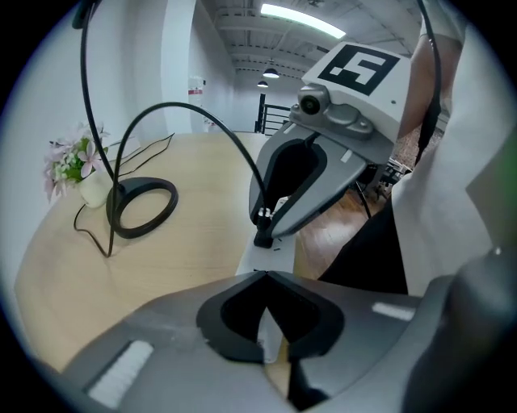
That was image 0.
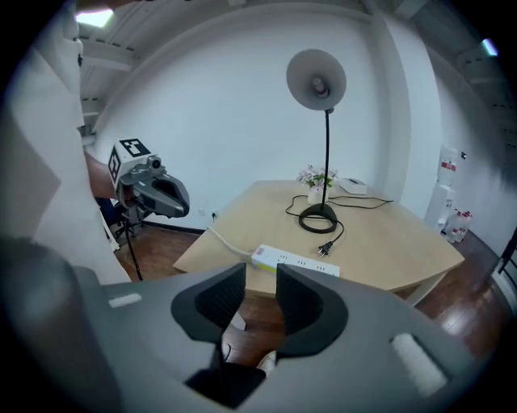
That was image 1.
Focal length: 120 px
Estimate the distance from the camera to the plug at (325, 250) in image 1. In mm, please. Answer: 289 mm from the camera.
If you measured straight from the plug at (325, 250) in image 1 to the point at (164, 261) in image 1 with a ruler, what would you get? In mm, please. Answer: My estimate is 1826 mm.
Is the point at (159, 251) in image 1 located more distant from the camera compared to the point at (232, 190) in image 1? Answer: Yes.
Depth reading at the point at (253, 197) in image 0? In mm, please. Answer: It's roughly 124 mm from the lens.
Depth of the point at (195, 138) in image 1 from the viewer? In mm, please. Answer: I'd say 1050 mm.
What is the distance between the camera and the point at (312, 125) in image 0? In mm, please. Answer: The camera is 111 mm from the point at (312, 125) in image 0.
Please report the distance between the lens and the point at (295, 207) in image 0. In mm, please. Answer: Close to 108 mm.
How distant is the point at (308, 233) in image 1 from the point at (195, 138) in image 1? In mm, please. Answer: 1284 mm
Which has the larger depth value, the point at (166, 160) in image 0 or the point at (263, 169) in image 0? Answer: The point at (166, 160) in image 0, it's more distant.
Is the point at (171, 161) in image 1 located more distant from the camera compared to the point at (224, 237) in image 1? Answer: Yes.
